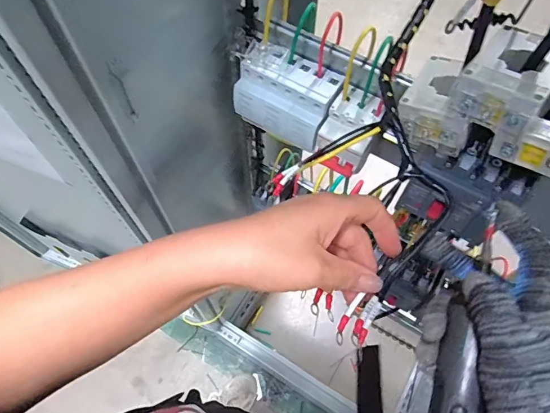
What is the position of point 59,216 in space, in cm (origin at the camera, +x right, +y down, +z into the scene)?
(-47.5, 2.2, 91.7)

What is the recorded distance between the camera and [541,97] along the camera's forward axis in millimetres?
290

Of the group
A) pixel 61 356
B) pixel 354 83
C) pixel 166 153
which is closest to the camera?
pixel 61 356

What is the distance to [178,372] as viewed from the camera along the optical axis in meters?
1.221

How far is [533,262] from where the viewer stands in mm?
284

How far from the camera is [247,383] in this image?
47.38 inches

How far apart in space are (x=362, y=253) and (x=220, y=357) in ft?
3.410

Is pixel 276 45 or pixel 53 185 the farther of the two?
pixel 53 185

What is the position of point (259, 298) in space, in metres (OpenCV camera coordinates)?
(-0.051, 0.297, 1.350)

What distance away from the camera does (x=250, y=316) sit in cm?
131.8

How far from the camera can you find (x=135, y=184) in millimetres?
469

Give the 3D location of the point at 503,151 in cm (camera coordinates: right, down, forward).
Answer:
(18.5, -4.5, 33.8)

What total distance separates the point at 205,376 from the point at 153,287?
3.483 ft

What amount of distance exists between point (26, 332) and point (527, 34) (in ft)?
1.355

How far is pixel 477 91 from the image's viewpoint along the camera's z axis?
0.313m

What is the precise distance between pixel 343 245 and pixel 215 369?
1039 mm

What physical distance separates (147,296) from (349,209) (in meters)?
0.145

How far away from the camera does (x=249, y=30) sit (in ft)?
1.577

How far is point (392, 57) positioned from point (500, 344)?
21.4 centimetres

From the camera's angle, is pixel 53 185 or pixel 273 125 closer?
pixel 273 125

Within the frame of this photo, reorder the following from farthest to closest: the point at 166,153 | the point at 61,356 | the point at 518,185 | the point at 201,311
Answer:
the point at 201,311 → the point at 166,153 → the point at 518,185 → the point at 61,356

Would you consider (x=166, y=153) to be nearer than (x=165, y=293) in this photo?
No

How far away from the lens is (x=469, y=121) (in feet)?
1.106
